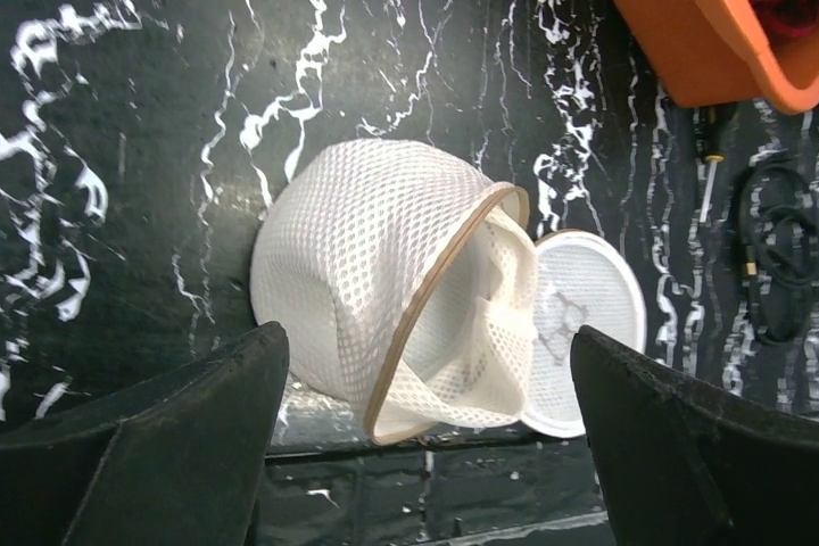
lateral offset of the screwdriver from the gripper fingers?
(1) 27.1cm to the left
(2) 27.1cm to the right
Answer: 2
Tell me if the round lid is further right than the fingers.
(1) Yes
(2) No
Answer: 1
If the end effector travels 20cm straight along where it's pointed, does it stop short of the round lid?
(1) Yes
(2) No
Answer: 2
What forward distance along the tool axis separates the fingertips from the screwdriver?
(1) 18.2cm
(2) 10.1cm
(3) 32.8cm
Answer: 3
